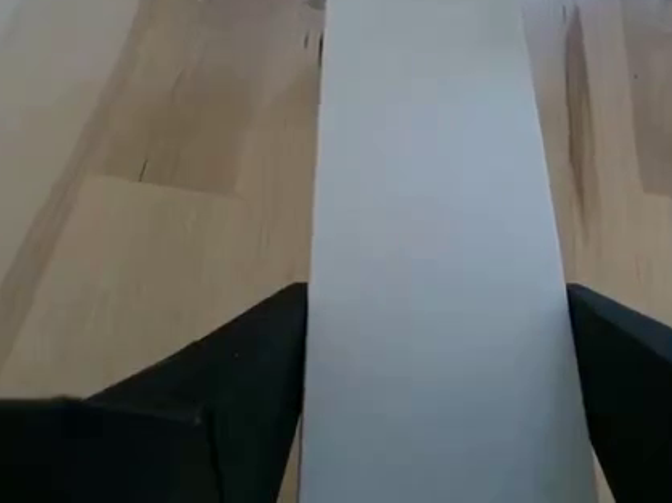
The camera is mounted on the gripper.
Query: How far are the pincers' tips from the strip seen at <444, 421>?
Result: Around 2.4 cm to the strip seen at <444, 421>.
